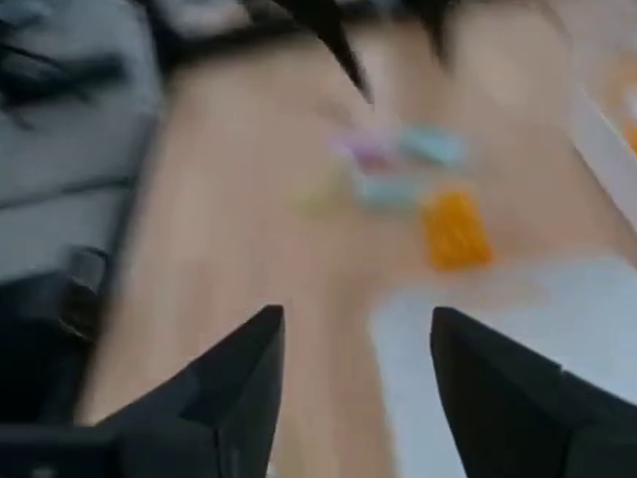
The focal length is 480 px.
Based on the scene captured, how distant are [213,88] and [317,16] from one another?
0.366 meters

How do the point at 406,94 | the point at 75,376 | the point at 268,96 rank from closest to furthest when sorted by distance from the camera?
the point at 75,376 < the point at 406,94 < the point at 268,96

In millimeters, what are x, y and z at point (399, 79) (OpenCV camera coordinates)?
(93, -184, 555)

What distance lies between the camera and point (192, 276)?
42.0cm

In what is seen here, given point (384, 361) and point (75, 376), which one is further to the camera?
point (75, 376)

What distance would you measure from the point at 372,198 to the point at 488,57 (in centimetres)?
25.1

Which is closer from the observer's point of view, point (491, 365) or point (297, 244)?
point (491, 365)

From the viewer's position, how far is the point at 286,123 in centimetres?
54.5

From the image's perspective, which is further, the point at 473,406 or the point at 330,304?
the point at 330,304

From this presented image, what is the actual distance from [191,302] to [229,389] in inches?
13.67

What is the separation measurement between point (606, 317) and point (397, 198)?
19.8cm

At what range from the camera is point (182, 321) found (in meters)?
0.388

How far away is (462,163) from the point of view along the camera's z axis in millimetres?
428

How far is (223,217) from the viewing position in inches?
18.21

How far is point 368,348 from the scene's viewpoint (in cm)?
33.6

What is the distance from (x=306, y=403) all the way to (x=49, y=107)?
0.646m

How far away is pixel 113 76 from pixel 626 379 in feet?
2.338

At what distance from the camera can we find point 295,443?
30.2 centimetres

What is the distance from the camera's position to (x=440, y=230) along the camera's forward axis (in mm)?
385

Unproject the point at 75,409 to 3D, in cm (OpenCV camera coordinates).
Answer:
(-18.3, 12.8, 35.5)

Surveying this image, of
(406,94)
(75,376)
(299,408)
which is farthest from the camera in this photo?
(406,94)

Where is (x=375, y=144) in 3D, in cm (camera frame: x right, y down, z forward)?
(5.6, -9.4, 47.7)

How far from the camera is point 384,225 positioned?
41.1cm
